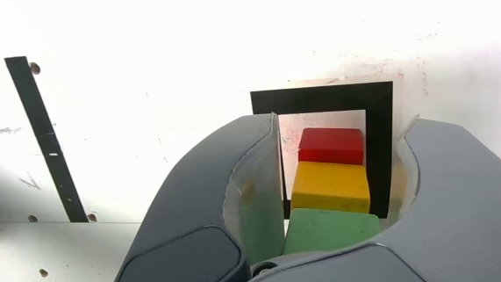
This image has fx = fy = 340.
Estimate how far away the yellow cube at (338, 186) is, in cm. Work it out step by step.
Physical span ≈ 4.1 cm
Edges: (294, 184), (367, 188)
Span in pixels = √((367 - 294)² + (188 - 184)²) = 73 px
Depth = focal length · physical span / span in pixels = 340 · 4.1 / 73 = 19.1 cm
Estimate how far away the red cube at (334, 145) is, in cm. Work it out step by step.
Physical span ≈ 4.0 cm
Edges: (300, 143), (363, 147)
Span in pixels = √((363 - 300)² + (147 - 143)²) = 63 px
Depth = focal length · physical span / span in pixels = 340 · 4.0 / 63 = 21.6 cm
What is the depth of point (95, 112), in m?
0.268
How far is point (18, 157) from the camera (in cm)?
29.6
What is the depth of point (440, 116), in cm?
23.0
